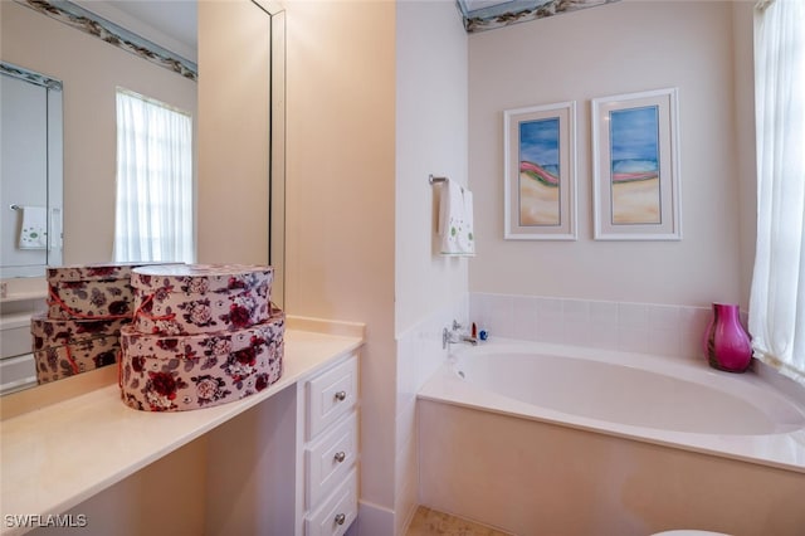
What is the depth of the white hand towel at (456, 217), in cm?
174.3
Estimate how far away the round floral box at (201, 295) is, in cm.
79.5
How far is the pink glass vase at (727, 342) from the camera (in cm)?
174.3
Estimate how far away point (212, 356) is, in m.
0.771
